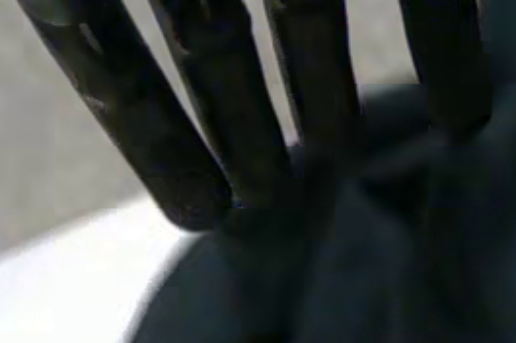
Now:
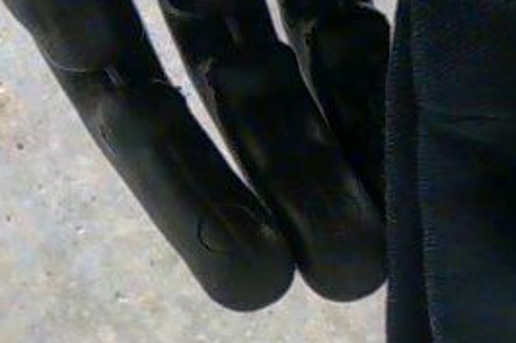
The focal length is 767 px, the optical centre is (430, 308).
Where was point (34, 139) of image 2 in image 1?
out of view
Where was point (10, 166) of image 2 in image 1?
out of view
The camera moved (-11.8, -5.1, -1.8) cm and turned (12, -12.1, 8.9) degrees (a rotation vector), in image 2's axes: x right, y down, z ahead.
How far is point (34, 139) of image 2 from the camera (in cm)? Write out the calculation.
In image 1: out of view, so can't triangulate
Depth ≈ 52.8 cm
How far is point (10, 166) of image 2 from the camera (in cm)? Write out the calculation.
In image 1: out of view, so can't triangulate
Depth ≈ 52.4 cm
